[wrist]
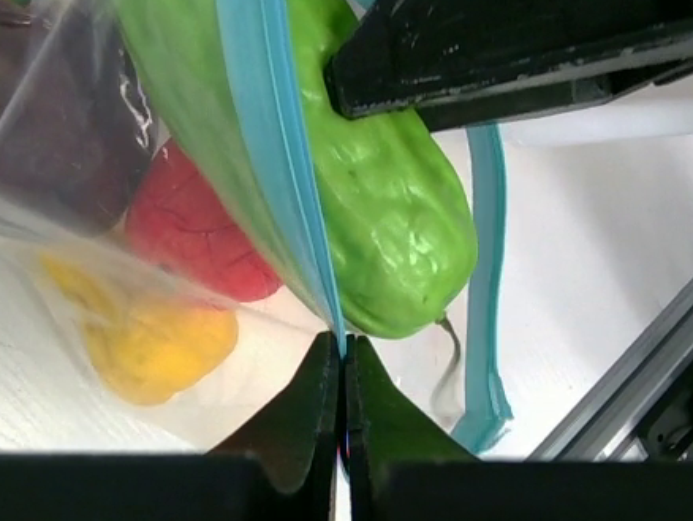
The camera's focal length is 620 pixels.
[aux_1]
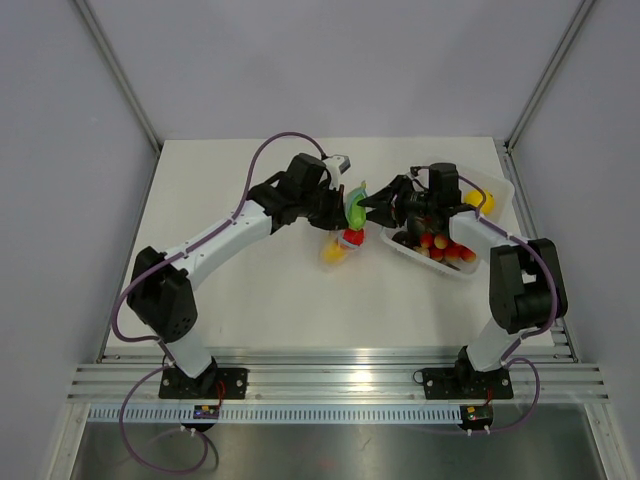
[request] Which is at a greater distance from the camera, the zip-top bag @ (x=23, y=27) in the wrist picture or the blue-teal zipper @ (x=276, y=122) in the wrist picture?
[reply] The zip-top bag
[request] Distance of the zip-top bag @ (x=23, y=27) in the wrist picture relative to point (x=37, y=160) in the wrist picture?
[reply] 2.3 inches
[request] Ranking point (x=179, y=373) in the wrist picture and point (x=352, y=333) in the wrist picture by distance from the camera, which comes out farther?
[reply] Point (x=179, y=373) in the wrist picture
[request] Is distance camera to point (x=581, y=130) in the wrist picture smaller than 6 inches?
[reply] No
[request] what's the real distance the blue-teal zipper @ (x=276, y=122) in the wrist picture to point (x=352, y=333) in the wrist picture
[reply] 2.0 inches
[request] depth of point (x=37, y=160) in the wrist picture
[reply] 10.9 inches
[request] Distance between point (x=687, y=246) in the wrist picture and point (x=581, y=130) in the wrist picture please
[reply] 9.5 inches
